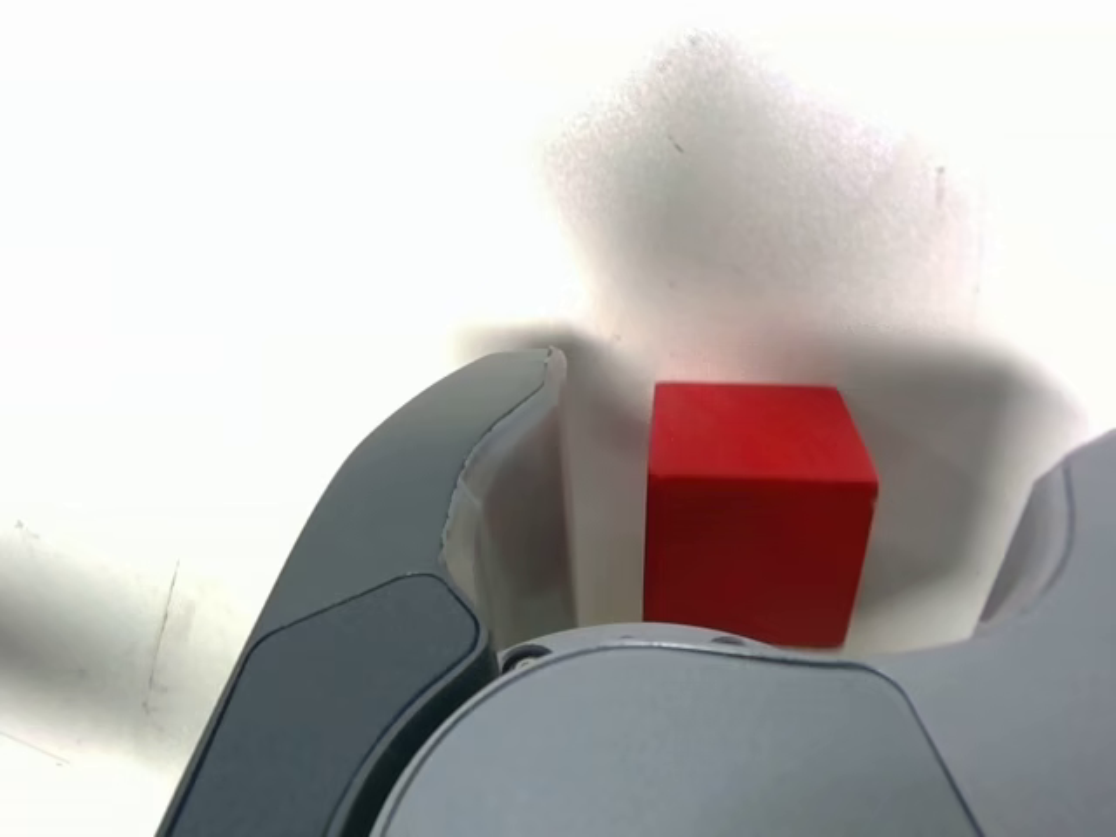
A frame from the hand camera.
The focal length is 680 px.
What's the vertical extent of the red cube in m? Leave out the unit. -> 0.040
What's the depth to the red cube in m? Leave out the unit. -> 0.122
